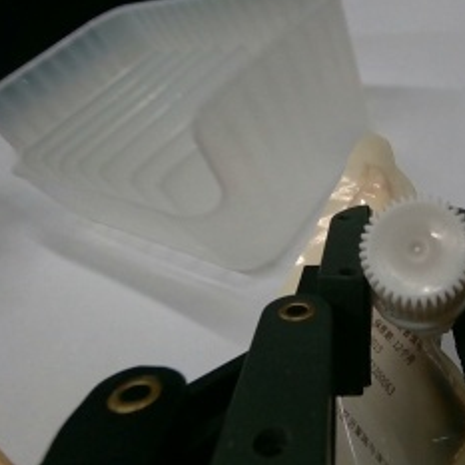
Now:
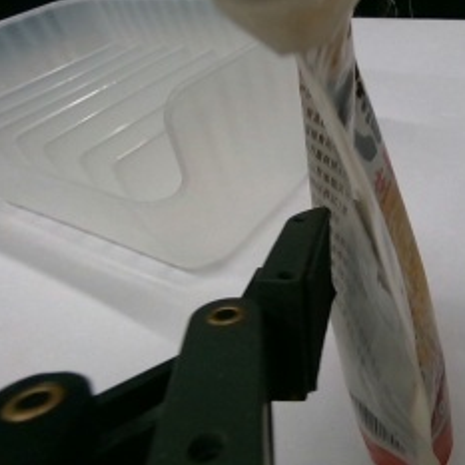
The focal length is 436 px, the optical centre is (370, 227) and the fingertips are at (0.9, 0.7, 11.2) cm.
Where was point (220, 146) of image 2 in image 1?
[255, 153]
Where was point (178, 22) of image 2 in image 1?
[206, 20]
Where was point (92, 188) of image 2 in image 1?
[146, 207]
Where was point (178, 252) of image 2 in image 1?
[231, 257]
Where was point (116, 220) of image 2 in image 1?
[173, 232]
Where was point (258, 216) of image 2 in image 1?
[302, 214]
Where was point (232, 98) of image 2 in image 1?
[259, 100]
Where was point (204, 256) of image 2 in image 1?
[255, 258]
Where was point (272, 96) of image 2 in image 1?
[300, 90]
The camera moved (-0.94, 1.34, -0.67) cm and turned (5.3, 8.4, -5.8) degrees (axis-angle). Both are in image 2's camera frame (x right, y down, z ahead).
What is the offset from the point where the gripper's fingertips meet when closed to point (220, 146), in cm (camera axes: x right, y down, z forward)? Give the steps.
Match in image 1: (255, 153)
Lens distortion: small
Without the rotation = (255, 153) rotated by (-5.3, -8.4, 5.8) degrees = (192, 176)
Parallax in y = 176 - 146 = 30 px
Pixels from centre = 176 - 227 = -51 px
Depth = (focal length * move down - pixels from centre * move ahead) / parallax = (436 * 1.34 - (-51) * (-0.67)) / 30 = (584.24 - 34.17) / 30 = 550.07 / 30 = 18.3 cm
Right of the camera = (x - centre x) * depth / focal length = (220 - 370) * 18.3 / 436 = -6.3 cm
Down from the camera = (y - centre y) * depth / focal length = (146 - 227) * 18.3 / 436 = -3.4 cm
Offset = (right, down, depth) - fingertips = (-6.3, -3.4, 18.3) - (0.9, 0.7, 11.2) = (-7.2, -4.1, 7.1) cm
Between the fingers? no
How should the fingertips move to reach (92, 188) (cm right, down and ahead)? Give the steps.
Match in image 1: (146, 207)
Lens distortion: small
Without the rotation = (146, 207) rotated by (-5.3, -8.4, 5.8) degrees = (60, 219)
Parallax in x = 60 - 92 = -32 px
Pixels from centre = 60 - 370 = -310 px
Depth = (focal length * move right - pixels from centre * move ahead) / parallax = (436 * (-0.94) - (-310) * (-0.67)) / (-32) = (-409.84 - 207.7) / (-32) = -617.54 / (-32) = 19.3 cm
Right of the camera = (x - centre x) * depth / focal length = (92 - 370) * 19.3 / 436 = -12.3 cm
Down from the camera = (y - centre y) * depth / focal length = (188 - 227) * 19.3 / 436 = -1.7 cm
Offset = (right, down, depth) - fingertips = (-12.3, -1.7, 19.3) - (0.9, 0.7, 11.2) = (-13.2, -2.4, 8.1) cm
Between the fingers? no
